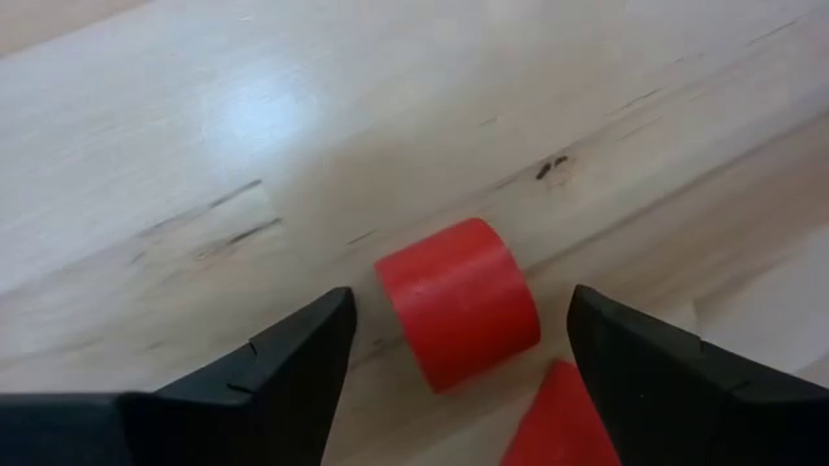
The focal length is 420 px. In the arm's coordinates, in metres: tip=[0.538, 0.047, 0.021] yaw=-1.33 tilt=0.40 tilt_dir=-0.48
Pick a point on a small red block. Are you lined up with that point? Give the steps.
Small red block: at (456, 302)
Going straight down, the gripper lands at: (457, 309)
Gap right in the picture ≈ -0.007 m
Gap up in the picture ≈ 0.007 m
Picture right, in the arm's axes = (cos(yaw), sin(yaw)) = (cos(-1.33), sin(-1.33)) = (0.238, -0.971)
Picture up, in the arm's axes = (-sin(yaw), cos(yaw)) = (0.971, 0.238)
Move = gap right * picture right + gap up * picture up = -0.007 * (0.238, -0.971) + 0.007 * (0.971, 0.238) = (0.005, 0.008) m
New position = tip + move = (0.538, 0.047) + (0.005, 0.008) = (0.543, 0.055) m
Length of the move = sqrt(0.005^2 + 0.008^2) = 0.009 m
Lined up (within 0.02 m)? 0.009 < 0.02, so yes
